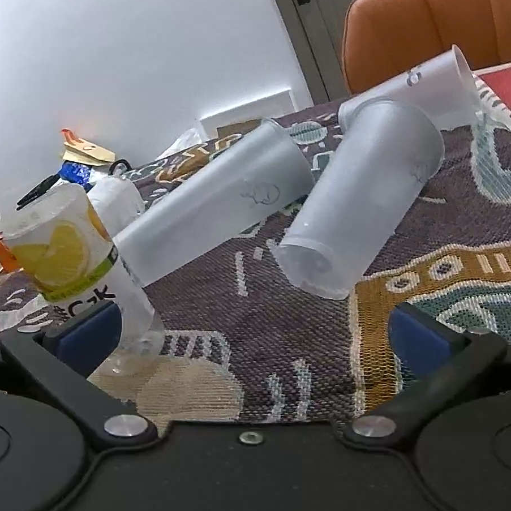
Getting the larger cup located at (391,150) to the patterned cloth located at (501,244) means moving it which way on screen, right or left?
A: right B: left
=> A
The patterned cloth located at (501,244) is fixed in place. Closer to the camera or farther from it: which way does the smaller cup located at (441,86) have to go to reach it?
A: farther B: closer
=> B
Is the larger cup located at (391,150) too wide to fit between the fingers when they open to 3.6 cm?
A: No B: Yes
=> B
